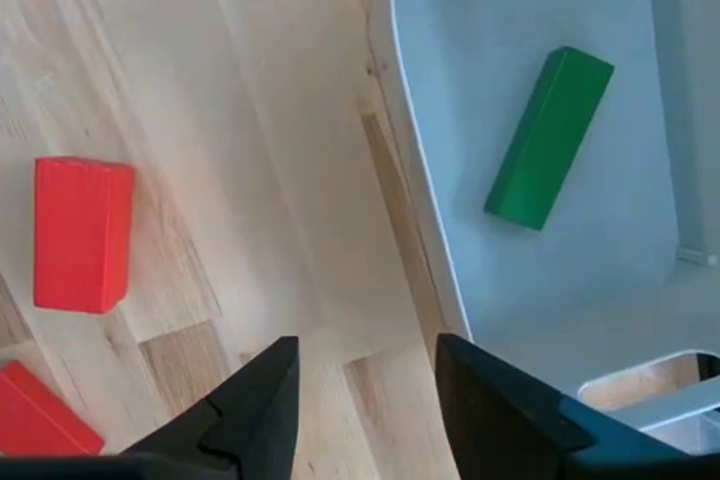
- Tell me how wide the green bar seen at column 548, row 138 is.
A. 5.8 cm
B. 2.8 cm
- B. 2.8 cm
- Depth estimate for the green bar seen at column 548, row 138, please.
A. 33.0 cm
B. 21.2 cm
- B. 21.2 cm
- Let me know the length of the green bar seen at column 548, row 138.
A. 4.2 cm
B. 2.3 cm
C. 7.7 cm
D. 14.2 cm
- C. 7.7 cm
